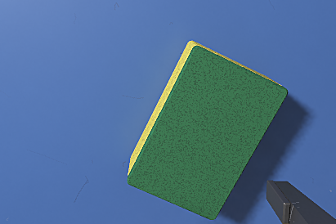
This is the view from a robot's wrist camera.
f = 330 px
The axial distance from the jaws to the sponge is 3.7 in.
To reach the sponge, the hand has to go right.
